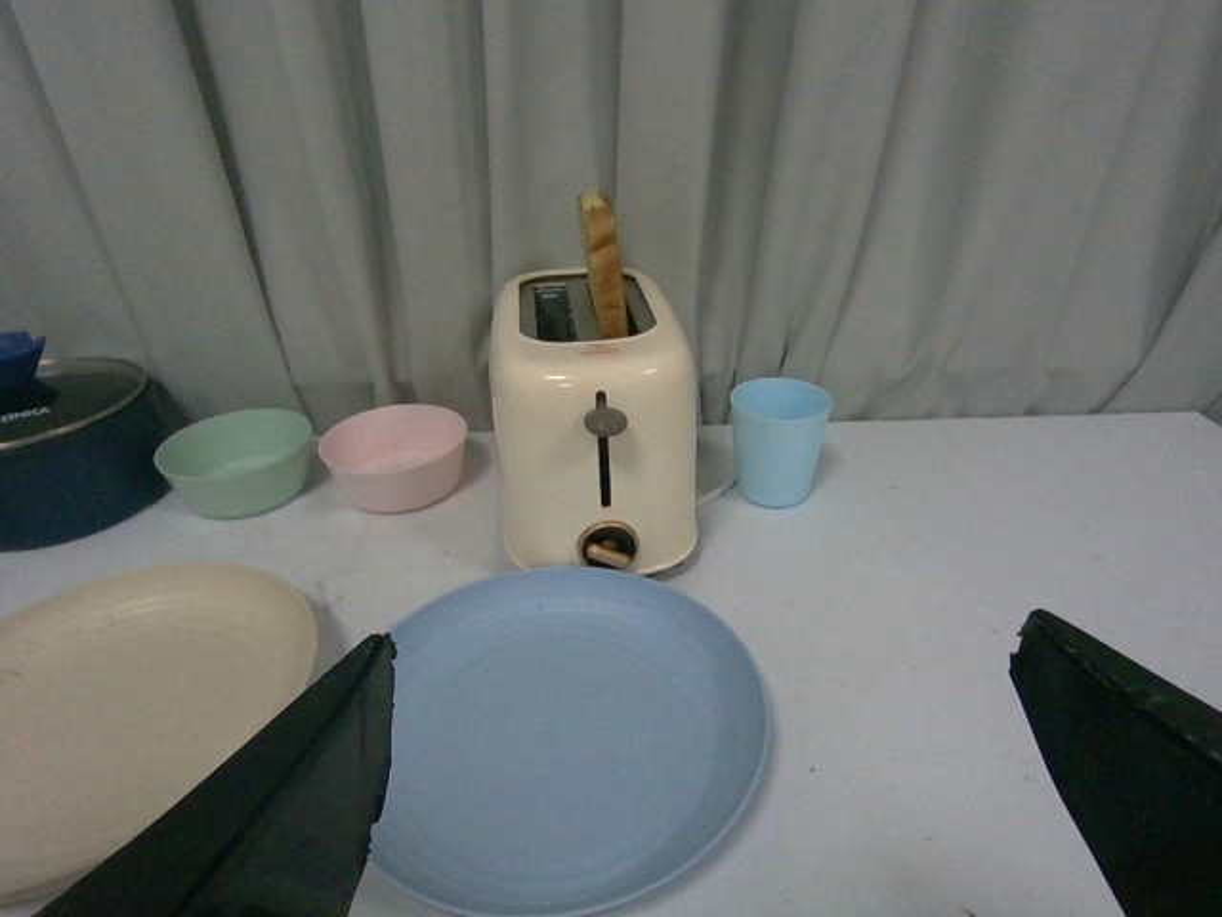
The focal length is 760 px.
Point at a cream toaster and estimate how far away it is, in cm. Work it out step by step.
Position in the image: (592, 409)
Edge pixels: (493, 421), (695, 421)
Apparent span = 695 − 493 = 202 px
Actual span ≈ 12.6 cm
Depth = focal length × actual span / apparent span = 760 × 12.6 / 202 = 47.4 cm
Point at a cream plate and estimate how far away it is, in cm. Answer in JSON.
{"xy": [138, 677], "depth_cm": 44.4}
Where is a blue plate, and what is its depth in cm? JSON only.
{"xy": [579, 740], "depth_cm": 40.3}
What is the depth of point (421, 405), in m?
0.674
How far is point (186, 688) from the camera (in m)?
0.434
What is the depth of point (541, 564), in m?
0.503
